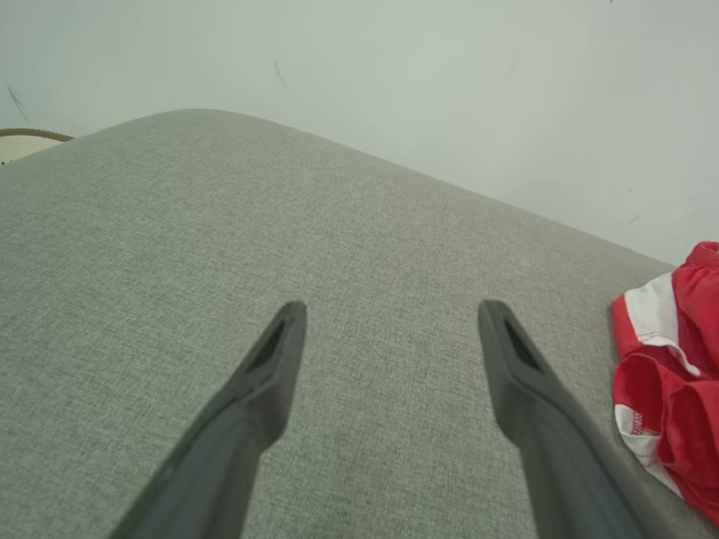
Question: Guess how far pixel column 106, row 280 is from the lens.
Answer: Approx. 21.8 centimeters

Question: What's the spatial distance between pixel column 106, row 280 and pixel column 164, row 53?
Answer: Approx. 53.0 centimeters

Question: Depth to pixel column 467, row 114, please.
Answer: Approx. 57.9 centimeters

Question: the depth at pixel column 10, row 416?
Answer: Approx. 16.0 centimeters

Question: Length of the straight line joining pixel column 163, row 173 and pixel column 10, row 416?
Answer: Approx. 19.9 centimeters

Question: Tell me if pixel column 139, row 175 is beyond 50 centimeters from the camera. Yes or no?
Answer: No

